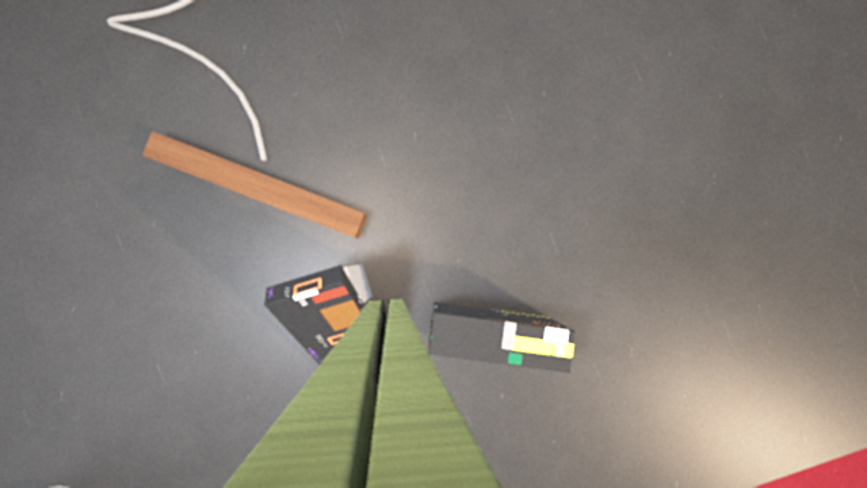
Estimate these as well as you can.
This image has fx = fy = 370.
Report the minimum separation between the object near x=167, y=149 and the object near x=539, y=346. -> 11.5 cm
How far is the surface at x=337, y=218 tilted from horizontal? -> 0°
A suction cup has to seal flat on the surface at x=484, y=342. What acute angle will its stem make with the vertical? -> 0°
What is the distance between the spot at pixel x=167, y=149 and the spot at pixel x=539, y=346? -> 45.4 cm
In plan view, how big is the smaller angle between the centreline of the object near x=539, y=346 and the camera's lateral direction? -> 8°
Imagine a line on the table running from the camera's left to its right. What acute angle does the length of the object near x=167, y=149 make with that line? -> 21°
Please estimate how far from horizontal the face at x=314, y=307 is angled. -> 46°
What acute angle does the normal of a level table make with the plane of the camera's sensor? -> 88°
